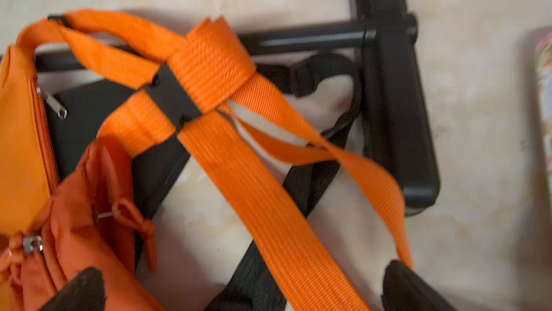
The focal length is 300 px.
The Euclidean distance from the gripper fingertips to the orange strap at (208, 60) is 4.8 inches.
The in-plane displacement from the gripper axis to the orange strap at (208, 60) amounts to 0.9 inches to the left and 1.3 inches up.
